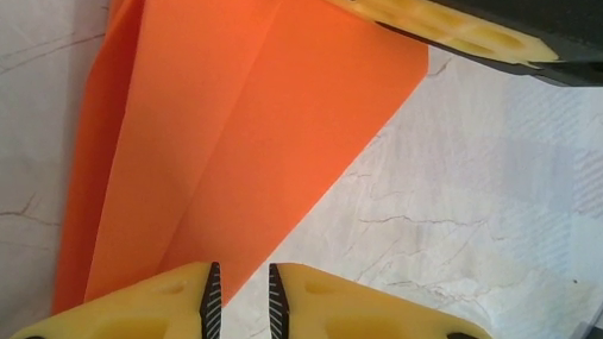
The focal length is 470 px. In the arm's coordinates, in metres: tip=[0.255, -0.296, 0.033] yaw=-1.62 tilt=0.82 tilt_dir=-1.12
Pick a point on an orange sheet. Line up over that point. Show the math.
Orange sheet: pixel (262, 89)
Where the gripper would land: (193, 261)
Error right in the image ≈ 0.020 m
Error up in the image ≈ 0.038 m
Image right, in the arm's axes = (cos(yaw), sin(yaw)) = (cos(-1.62), sin(-1.62)) = (-0.049, -0.999)
Image up, in the arm's axes = (-sin(yaw), cos(yaw)) = (0.999, -0.049)
Move = error right × image right + error up × image up = 0.020 × (-0.049, -0.999) + 0.038 × (0.999, -0.049) = (0.037, -0.022) m
New position = tip + move = (0.255, -0.296) + (0.037, -0.022) = (0.292, -0.318) m
Distance to move = √(0.037² + (-0.022)²) = 0.043 m
Lined up already (within 0.02 m)? 0.043 ≥ 0.02, so no
